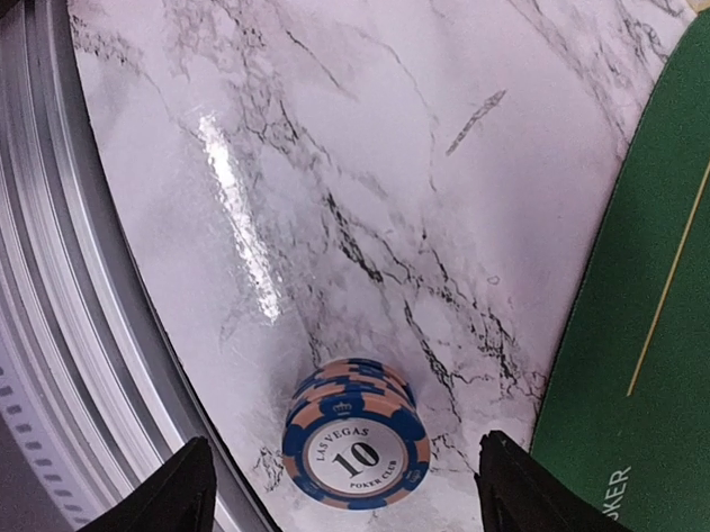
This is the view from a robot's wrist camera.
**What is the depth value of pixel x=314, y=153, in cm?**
11.1 centimetres

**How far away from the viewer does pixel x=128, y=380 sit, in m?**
0.130 metres

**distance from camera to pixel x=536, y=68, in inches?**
4.1 inches

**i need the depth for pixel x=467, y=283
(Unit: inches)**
4.5 inches

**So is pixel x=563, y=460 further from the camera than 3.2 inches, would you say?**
yes

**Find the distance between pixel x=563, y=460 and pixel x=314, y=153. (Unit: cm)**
14.3 centimetres

